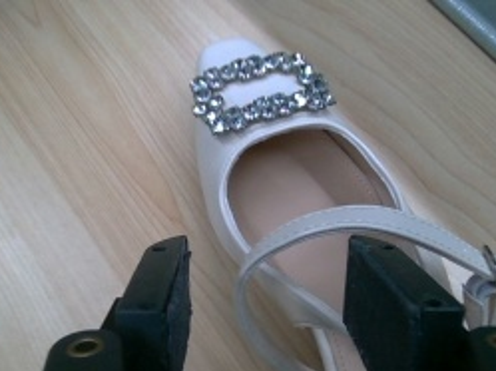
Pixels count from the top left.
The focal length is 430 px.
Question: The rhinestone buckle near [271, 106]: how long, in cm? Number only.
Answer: 5.5

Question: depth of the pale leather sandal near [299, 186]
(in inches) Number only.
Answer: 8.3

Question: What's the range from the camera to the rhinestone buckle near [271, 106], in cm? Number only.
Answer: 17.4

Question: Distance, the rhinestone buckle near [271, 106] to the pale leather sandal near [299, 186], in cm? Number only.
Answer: 5.0

